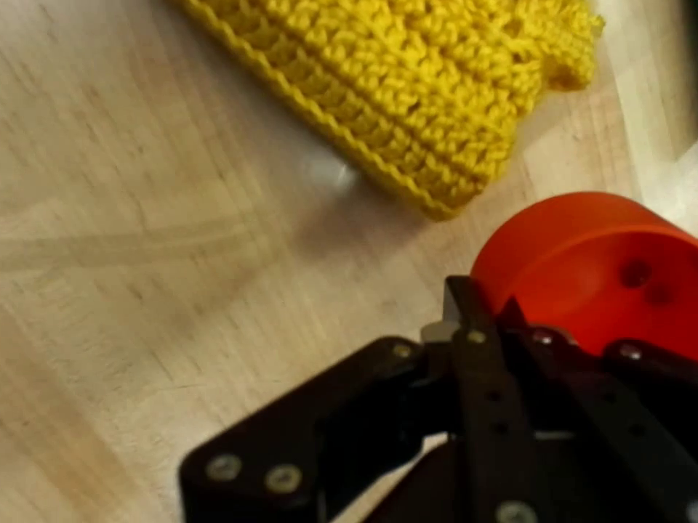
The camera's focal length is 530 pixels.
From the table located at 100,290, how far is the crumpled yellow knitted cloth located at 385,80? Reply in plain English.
Straight-line distance, the table located at 100,290 to the crumpled yellow knitted cloth located at 385,80: 0.136 metres.
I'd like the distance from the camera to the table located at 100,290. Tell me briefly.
The depth of the table located at 100,290 is 0.214 metres.
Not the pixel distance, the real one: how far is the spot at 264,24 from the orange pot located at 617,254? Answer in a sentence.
The distance of the spot at 264,24 from the orange pot located at 617,254 is about 0.138 metres.
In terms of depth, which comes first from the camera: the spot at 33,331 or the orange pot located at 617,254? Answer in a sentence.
From the camera's viewpoint, the closer of the spot at 33,331 and the orange pot located at 617,254 is the orange pot located at 617,254.
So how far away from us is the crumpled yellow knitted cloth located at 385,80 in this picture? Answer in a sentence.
The crumpled yellow knitted cloth located at 385,80 has a depth from the camera of 0.164 metres.
